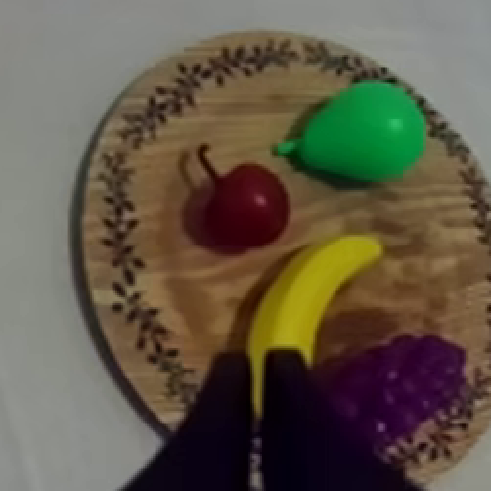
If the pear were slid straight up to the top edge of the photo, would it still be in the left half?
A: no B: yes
A: no
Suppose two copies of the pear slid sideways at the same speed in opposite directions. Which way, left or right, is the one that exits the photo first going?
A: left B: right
B: right
